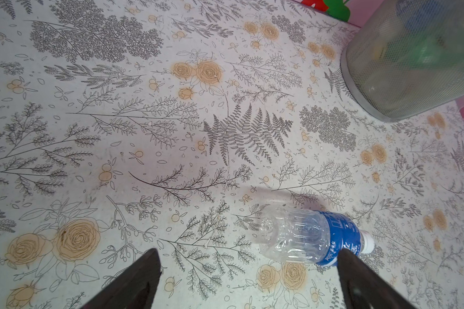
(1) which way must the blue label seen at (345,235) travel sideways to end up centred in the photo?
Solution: Left.
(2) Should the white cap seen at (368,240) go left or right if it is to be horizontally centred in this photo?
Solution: Left.
